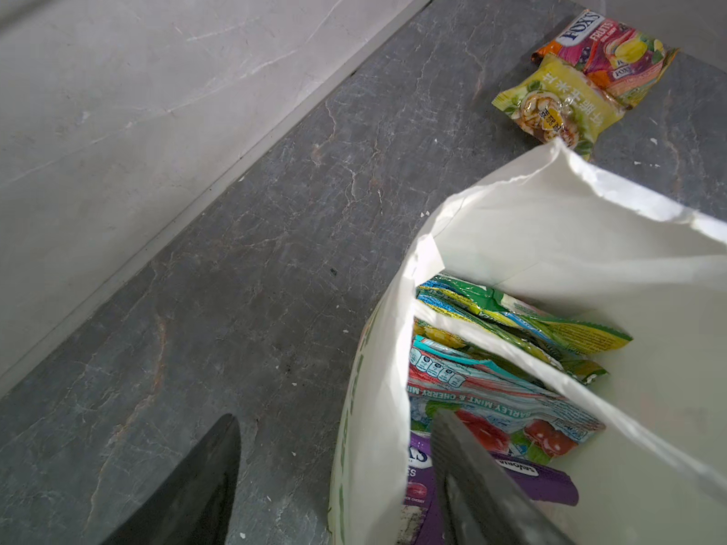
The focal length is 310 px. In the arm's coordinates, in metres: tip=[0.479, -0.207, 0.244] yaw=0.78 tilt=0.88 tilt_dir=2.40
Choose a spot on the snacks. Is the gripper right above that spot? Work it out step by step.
Snacks: pixel (513, 401)
Where the gripper would land: (345, 412)
Error right in the image: about 0.117 m
Error up in the image: about 0.008 m
Image right, in the arm's axes = (cos(yaw), sin(yaw)) = (cos(0.78), sin(0.78)) = (0.711, 0.703)
Image up, in the arm's axes = (-sin(yaw), cos(yaw)) = (-0.703, 0.711)
Move = error right * image right + error up * image up = 0.117 * (0.711, 0.703) + 0.008 * (-0.703, 0.711) = (0.078, 0.088) m
Goal = tip + move = (0.479, -0.207) + (0.078, 0.088) = (0.557, -0.119) m
Distance to move = sqrt(0.078^2 + 0.088^2) = 0.118 m
Lined up (within 0.02 m)? 0.118 >= 0.02, so no
